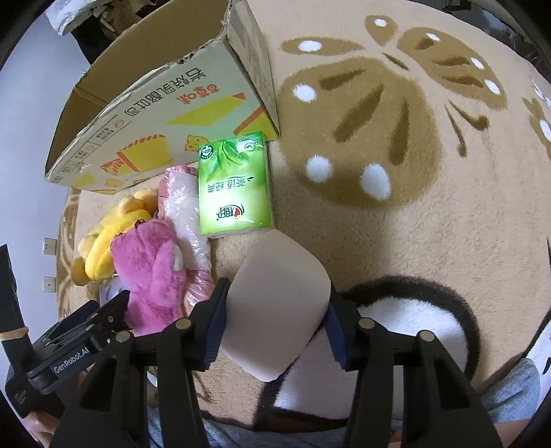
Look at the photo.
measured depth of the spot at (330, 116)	15.8 centimeters
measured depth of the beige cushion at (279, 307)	9.7 centimeters
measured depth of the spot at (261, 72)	12.3 centimeters
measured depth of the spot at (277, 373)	9.6 centimeters
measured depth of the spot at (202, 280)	14.9 centimeters
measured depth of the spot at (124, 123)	9.9 centimeters
